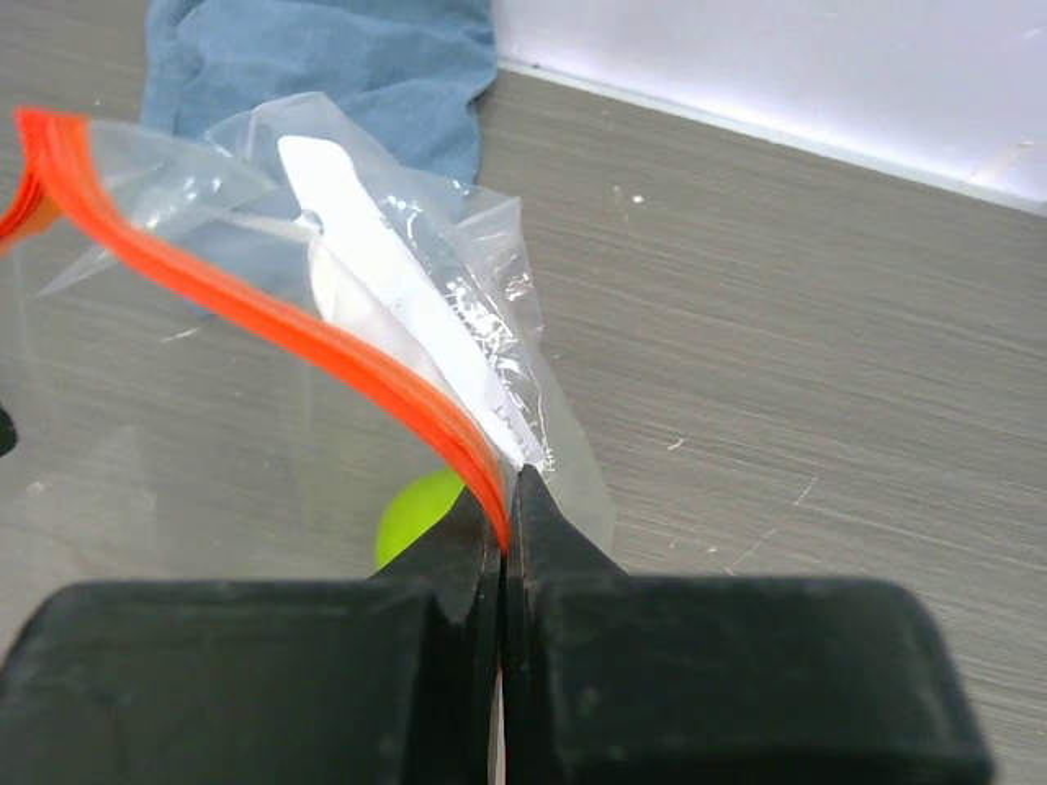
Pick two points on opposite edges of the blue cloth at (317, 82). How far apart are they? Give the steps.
Actual size ≈ 26.4 cm
Endpoints: (148, 74), (481, 91)
Size in the image = √((481 − 148)² + (91 − 74)²) = 333 px
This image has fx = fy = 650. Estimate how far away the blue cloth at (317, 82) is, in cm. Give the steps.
Distance = focal length × actual size / size in the image = 650 × 26.4 / 333 = 51.5 cm
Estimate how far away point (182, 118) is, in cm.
47.9
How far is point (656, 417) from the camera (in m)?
0.442
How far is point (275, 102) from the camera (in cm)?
47.6
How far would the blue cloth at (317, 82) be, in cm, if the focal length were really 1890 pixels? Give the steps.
Distance = focal length × actual size / size in the image = 1890 × 26.4 / 333 = 149.8 cm
